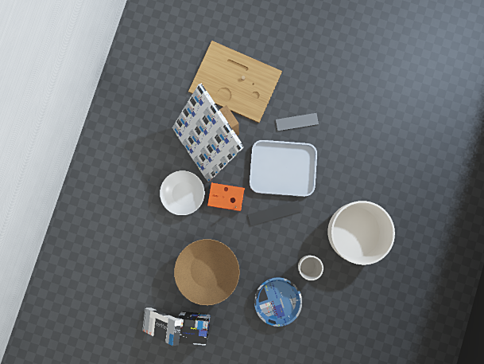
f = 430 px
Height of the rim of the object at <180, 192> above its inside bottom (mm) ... 28
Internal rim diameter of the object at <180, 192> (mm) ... 110
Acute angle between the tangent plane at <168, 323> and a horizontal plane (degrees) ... 47
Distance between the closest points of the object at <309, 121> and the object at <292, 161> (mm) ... 30
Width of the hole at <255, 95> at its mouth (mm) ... 21
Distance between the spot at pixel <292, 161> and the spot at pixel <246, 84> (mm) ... 234
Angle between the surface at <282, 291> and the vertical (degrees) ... 90
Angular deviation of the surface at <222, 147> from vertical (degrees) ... 30
